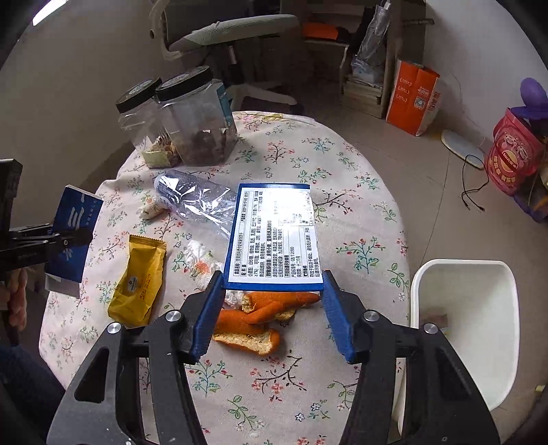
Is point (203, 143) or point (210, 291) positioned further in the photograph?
point (203, 143)

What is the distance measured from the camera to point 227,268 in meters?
0.116

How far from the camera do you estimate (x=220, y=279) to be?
0.106m

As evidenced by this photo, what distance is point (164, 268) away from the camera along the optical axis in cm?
24.8

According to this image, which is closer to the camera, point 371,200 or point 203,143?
point 371,200

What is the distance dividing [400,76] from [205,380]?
1.100m

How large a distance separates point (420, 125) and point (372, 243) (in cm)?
86.9

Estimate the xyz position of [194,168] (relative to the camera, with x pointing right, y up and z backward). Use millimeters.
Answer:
(-140, 96, -344)

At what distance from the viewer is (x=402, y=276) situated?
20.1cm

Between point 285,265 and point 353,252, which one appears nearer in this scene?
point 285,265

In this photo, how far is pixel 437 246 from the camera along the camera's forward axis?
0.474 meters

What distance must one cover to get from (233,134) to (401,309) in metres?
0.376

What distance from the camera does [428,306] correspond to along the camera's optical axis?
0.263m

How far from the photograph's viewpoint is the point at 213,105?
28.2 centimetres

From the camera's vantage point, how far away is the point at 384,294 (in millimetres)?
194

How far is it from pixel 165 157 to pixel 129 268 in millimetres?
222

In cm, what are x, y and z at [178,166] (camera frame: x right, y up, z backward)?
(-18.2, 11.0, -36.3)
